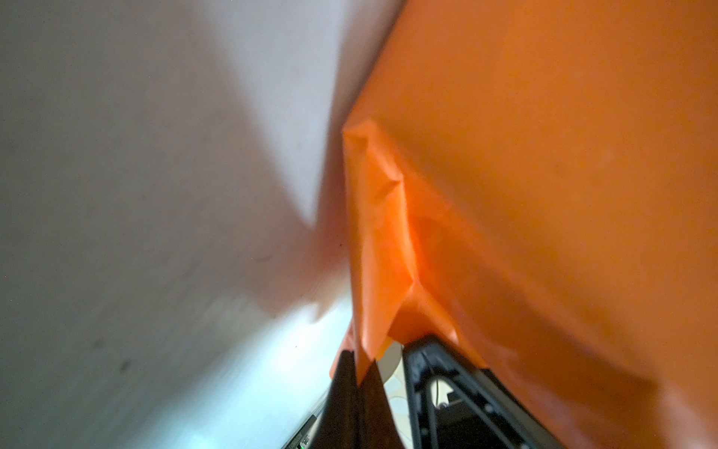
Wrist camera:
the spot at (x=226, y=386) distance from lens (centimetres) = 8.3
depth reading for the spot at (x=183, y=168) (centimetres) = 3.4
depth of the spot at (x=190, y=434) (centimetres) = 7.9
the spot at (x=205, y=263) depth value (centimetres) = 4.7
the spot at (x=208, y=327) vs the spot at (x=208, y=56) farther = spot at (x=208, y=327)
